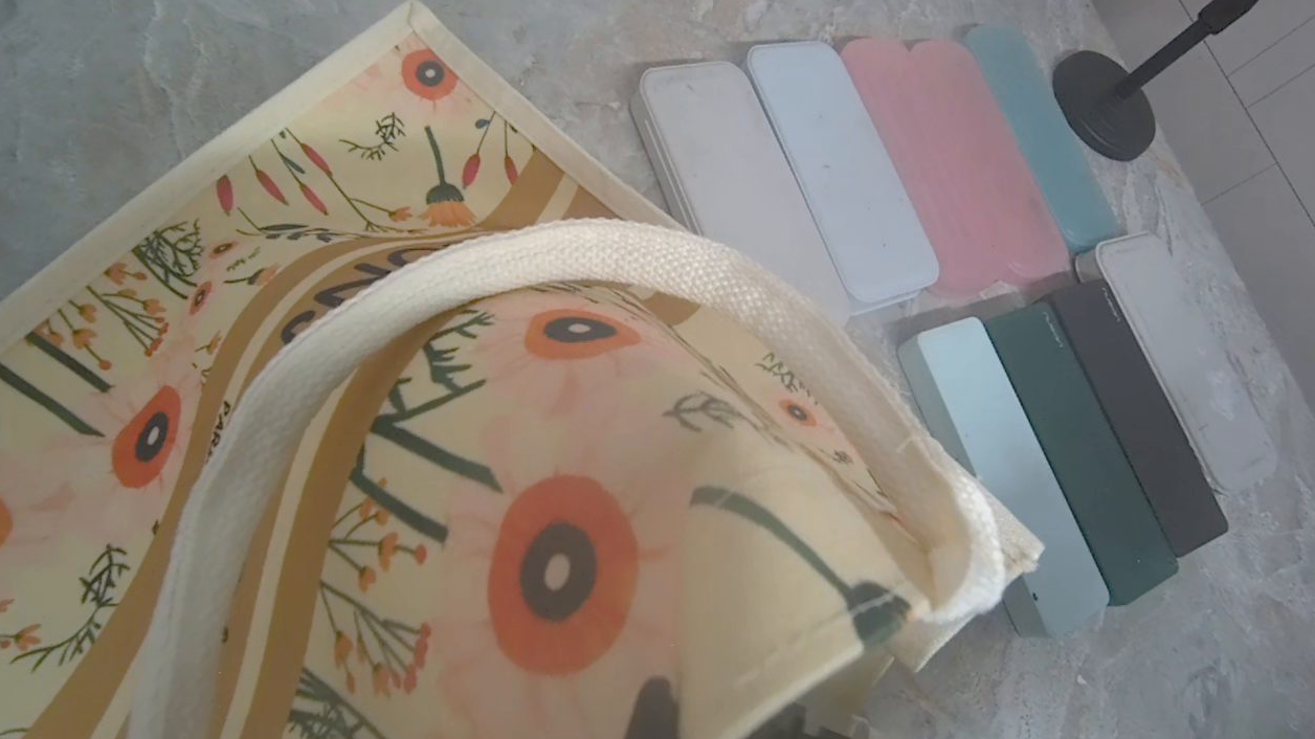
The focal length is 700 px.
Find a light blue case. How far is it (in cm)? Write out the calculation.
Location: (1059, 158)
Endpoints: (990, 26), (1099, 242)
Size in the image = sqrt((1099 - 990)**2 + (242 - 26)**2) = 242 px
Actual size ~ 21.9 cm
Distance from the camera = focal length * actual size / size in the image = 700 * 21.9 / 242 = 63.3 cm
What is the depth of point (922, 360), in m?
0.489
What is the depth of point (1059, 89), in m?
0.676
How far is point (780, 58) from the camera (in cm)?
52.9
